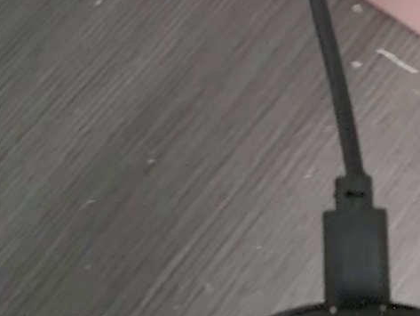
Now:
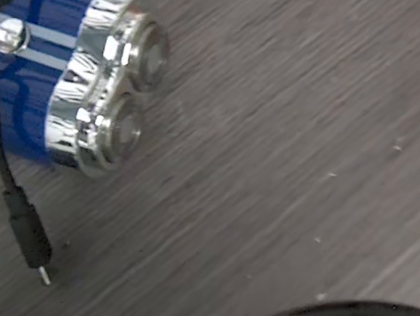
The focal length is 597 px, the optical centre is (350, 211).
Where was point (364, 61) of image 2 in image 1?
[104, 86]
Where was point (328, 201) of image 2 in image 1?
[91, 227]
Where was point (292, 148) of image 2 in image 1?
[47, 185]
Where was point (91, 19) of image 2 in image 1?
out of view
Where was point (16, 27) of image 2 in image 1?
out of view
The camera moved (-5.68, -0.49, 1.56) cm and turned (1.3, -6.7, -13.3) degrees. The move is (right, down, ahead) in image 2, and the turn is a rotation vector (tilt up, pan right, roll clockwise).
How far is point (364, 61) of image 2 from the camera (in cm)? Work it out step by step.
Match in image 1: (104, 86)
Lens distortion: small, but non-square pixels can throw off triangulation
Estimated depth ≈ 20.9 cm
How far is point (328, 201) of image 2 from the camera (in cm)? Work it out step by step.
Match in image 1: (91, 227)
Lens distortion: small
Without the rotation = (91, 227) rotated by (-1.3, 6.7, 13.3) degrees = (171, 190)
Disparity in x = 171 - 328 = -157 px
Pixels from centre = 171 - 350 = -179 px
Depth = (focal length * move right - pixels from centre * move ahead) / disparity = (597 * (-5.68) - (-179) * 1.56) / (-157) = (-3390.96 - (-279.24)) / (-157) = -3111.72 / (-157) = 19.8 cm
